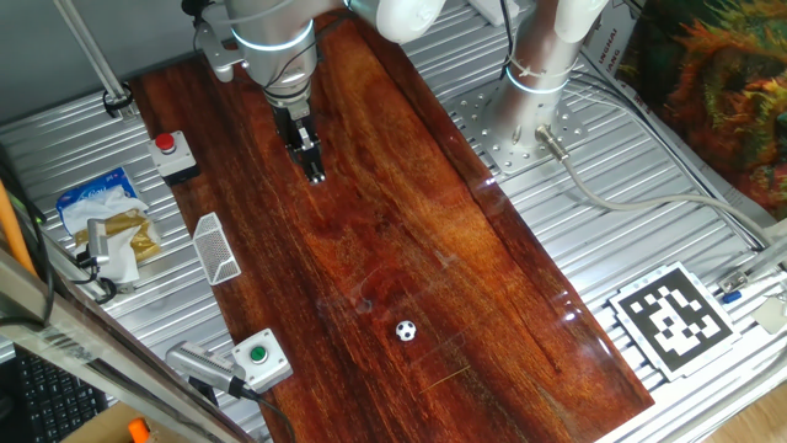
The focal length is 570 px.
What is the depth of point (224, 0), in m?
0.645
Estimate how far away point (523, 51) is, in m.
1.027
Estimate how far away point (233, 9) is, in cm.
64.2
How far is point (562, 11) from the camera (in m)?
0.901
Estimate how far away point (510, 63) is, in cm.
108.2
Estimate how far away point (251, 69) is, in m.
0.731
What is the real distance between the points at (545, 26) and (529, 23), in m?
0.039
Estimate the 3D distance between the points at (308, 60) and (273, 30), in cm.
8.3
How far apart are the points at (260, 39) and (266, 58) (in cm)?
3.5
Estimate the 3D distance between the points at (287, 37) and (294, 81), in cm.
7.7
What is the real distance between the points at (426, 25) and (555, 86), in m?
0.498
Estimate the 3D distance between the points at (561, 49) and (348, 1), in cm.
48.1
